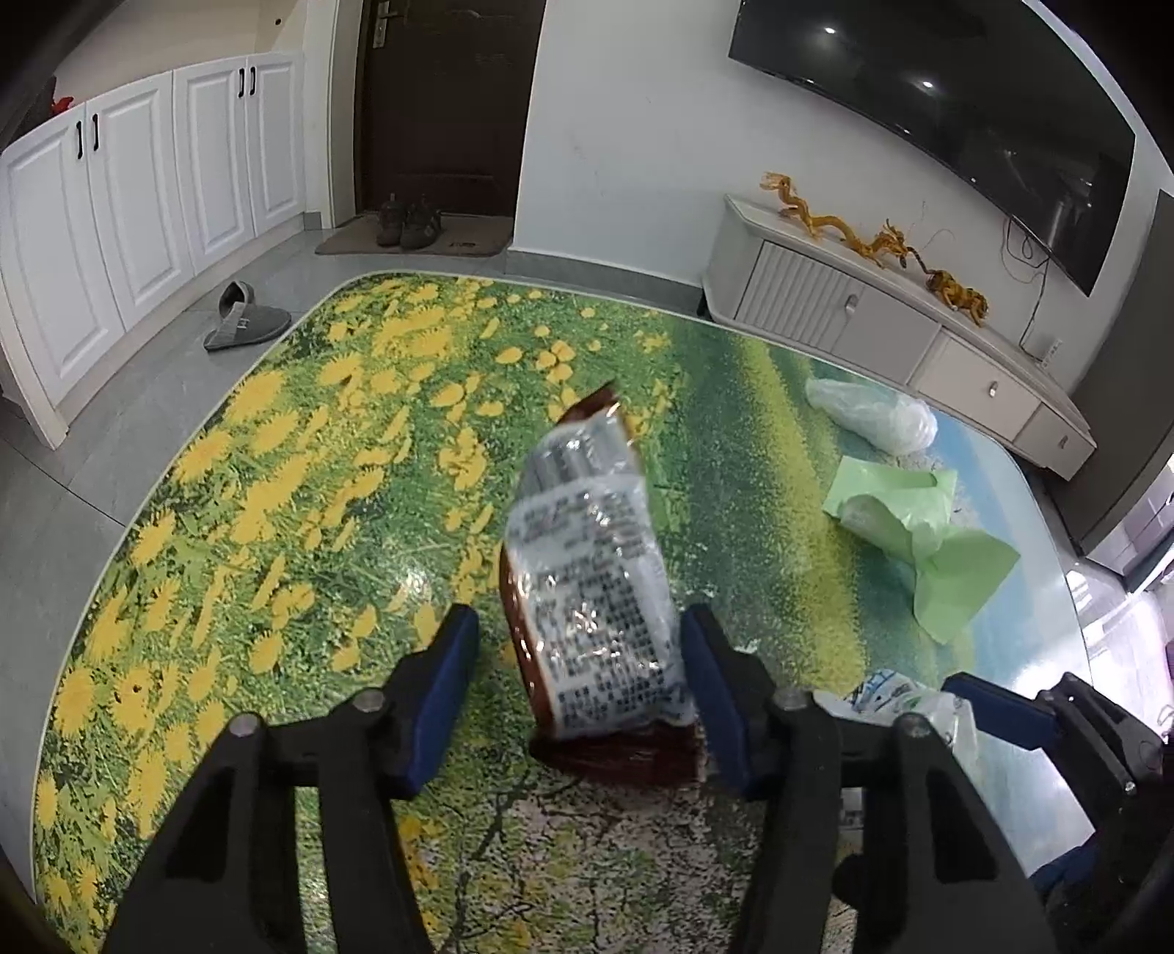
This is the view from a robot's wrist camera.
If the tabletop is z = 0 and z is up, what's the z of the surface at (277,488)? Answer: 0.0 centimetres
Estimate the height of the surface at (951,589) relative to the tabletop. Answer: 1.8 centimetres
